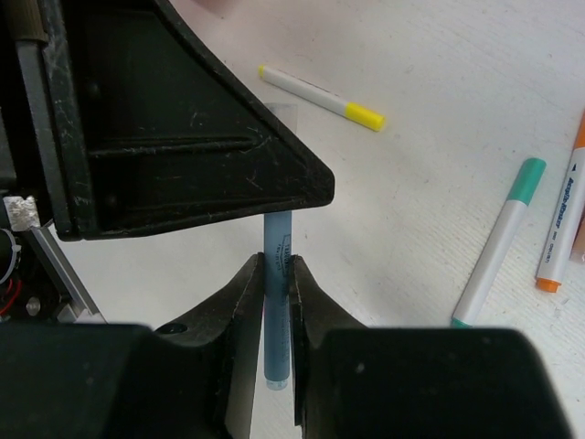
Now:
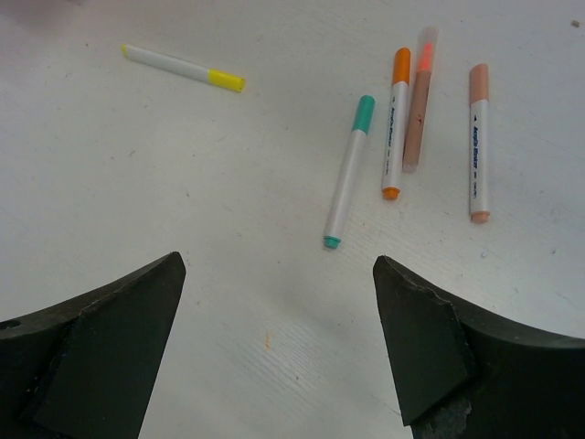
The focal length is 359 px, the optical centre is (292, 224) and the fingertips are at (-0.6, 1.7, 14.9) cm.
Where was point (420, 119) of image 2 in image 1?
out of view
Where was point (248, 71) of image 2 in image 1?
[390, 108]
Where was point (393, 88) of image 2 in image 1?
[575, 152]
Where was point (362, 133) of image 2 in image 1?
[522, 204]
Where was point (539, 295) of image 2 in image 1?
out of view
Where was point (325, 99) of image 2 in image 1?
[479, 153]
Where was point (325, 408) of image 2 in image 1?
out of view
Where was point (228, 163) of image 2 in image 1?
[354, 210]
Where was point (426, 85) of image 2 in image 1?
out of view
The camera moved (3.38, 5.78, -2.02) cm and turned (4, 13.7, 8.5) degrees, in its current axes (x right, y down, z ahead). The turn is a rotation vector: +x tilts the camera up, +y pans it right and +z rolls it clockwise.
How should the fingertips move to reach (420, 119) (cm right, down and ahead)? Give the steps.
In image 1: out of view, so can't triangulate
Depth ~ 27.2 cm
Right of the camera = (x - centre x) * depth / focal length = (420 - 292) * 27.2 / 359 = 9.7 cm
Down from the camera = (y - centre y) * depth / focal length = (119 - 224) * 27.2 / 359 = -8.0 cm
From the fingertips = (right, down, depth) - fingertips = (9.7, -8.0, 27.2) - (-0.6, 1.7, 14.9) = (10.3, -9.7, 12.3) cm
Between the fingers? no
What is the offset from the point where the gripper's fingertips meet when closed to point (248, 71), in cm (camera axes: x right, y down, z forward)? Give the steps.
In image 1: (390, 108)
Lens distortion: small
Corrected for the turn = (390, 108) rotated by (-4, -13.7, -8.5) degrees = (286, 132)
Shift in y = 132 - 71 = 61 px
Pixels from centre = 132 - 224 = -92 px
Depth = (focal length * move down - pixels from centre * move ahead) / shift = (359 * 5.78 - (-92) * (-2.02)) / 61 = (2075.02 - 185.84) / 61 = 1889.18 / 61 = 31.0 cm
Right of the camera = (x - centre x) * depth / focal length = (248 - 292) * 31.0 / 359 = -3.8 cm
Down from the camera = (y - centre y) * depth / focal length = (71 - 224) * 31.0 / 359 = -13.2 cm
From the fingertips = (right, down, depth) - fingertips = (-3.8, -13.2, 31.0) - (-0.6, 1.7, 14.9) = (-3.2, -14.9, 16.1) cm
Between the fingers? no
